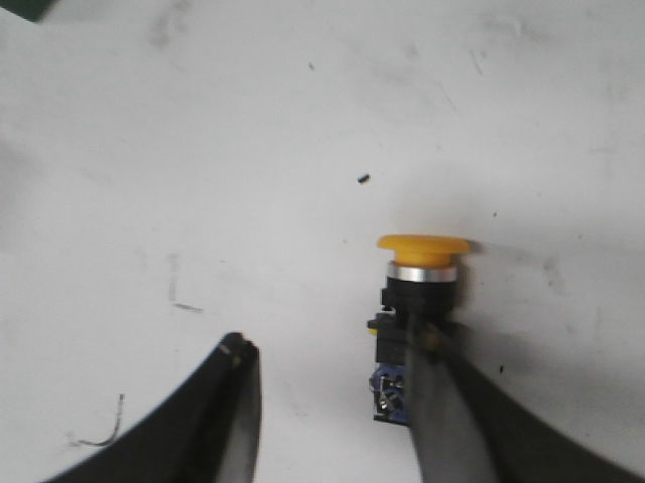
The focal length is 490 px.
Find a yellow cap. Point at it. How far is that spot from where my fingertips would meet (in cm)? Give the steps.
Where the fingertips would meet: at (332, 365), depth ≈ 11.7 cm
Yellow cap: at (415, 251), depth ≈ 19.5 cm
Forward = object depth − fingertip depth = 19.5 − 11.7 = 7.8 cm
Right of the fingertips ≈ 3.5 cm
Down from the fingertips ≈ -2.4 cm
Total distance = √(forward² + right² + down²) = √(7.8² + 3.5² + (-2.4)²) = 8.9 cm
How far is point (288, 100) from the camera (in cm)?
25.0
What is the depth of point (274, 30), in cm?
25.2
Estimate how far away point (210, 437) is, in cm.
7.7
